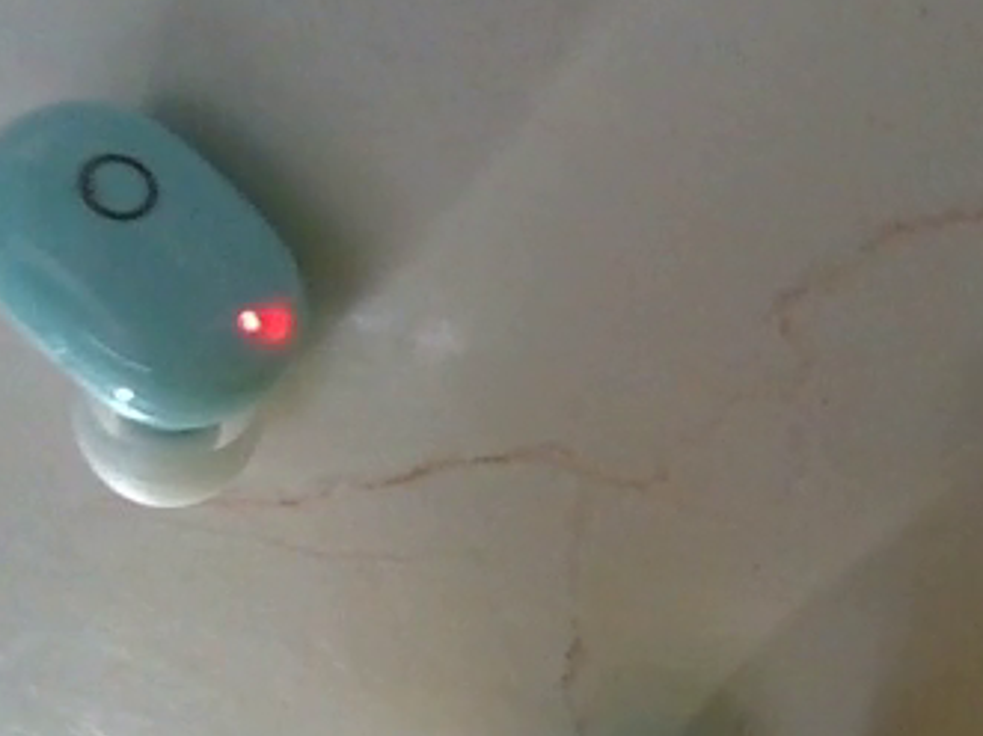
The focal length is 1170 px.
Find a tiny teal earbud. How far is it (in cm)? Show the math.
Position in the image: (120, 250)
Endpoints: (43, 110), (248, 455)
Size in the image = √((248 - 43)² + (455 - 110)²) = 401 px
Physical size ≈ 2.5 cm
Distance = focal length · physical size / size in the image = 1170 · 2.5 / 401 = 7.3 cm
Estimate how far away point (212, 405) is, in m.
0.07
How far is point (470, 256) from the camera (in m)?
0.08
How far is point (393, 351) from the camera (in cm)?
8.2
